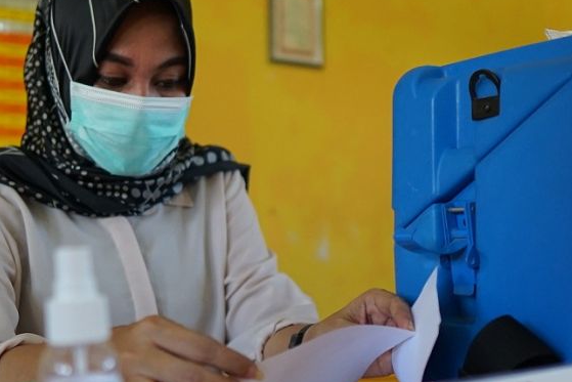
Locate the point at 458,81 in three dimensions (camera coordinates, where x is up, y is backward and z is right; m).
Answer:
(0.12, -0.86, 0.19)

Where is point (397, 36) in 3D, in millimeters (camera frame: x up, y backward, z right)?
(589, -3086, 426)

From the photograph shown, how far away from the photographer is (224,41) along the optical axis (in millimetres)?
2642

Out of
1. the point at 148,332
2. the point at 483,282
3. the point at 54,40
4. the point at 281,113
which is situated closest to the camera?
the point at 148,332

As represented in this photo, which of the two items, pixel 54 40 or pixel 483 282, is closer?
pixel 483 282

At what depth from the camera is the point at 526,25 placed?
3.51m

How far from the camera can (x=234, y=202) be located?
1367 millimetres

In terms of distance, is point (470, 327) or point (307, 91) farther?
point (307, 91)

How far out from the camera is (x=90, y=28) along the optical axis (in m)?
1.10

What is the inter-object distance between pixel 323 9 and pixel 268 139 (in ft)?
1.75

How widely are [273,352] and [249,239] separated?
290mm

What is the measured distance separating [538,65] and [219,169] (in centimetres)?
68

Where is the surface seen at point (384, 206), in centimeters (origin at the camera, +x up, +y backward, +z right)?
(-6, -301, 37)

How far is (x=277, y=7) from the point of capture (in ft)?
9.03

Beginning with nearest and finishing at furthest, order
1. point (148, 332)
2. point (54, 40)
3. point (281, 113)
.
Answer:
1. point (148, 332)
2. point (54, 40)
3. point (281, 113)

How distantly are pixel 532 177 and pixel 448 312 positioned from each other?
0.19m

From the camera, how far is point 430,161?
2.88ft

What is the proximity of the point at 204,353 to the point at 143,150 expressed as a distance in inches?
23.1

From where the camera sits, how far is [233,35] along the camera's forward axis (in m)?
2.66

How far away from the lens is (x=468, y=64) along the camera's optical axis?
2.83 feet

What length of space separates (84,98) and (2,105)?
4.07ft

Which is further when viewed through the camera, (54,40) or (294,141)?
(294,141)

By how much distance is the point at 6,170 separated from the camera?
3.68 feet
